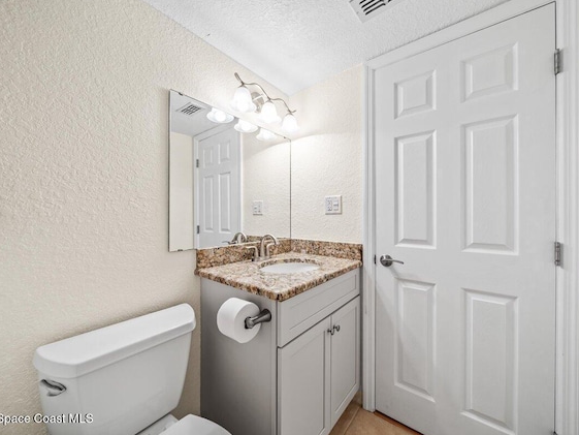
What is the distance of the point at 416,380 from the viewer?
1.35 m

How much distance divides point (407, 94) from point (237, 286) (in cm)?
135

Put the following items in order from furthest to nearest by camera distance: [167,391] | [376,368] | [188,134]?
[376,368] → [188,134] → [167,391]

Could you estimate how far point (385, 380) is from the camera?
1444mm

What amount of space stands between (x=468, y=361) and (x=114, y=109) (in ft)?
6.47

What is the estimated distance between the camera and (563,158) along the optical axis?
39.6 inches

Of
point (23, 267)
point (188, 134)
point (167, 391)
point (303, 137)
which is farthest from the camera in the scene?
point (303, 137)

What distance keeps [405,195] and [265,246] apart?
35.0 inches

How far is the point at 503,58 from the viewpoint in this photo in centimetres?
112

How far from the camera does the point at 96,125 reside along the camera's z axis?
938 mm

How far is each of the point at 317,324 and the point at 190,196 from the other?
89cm

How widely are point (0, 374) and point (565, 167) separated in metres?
2.15

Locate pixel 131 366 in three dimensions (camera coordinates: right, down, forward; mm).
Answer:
(-552, 517, 836)

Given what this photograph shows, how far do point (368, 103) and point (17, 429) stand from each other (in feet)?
6.85

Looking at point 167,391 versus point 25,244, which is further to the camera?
point 167,391

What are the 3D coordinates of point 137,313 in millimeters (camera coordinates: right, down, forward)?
(-666, 419, 1051)

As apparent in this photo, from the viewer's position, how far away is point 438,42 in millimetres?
1265

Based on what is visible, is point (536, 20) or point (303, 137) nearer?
point (536, 20)

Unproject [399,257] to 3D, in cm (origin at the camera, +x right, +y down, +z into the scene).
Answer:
(62, 23, 139)

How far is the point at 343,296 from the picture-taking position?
4.47 feet

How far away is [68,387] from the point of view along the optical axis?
717 millimetres

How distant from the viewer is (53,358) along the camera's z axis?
0.73 m

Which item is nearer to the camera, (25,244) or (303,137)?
(25,244)
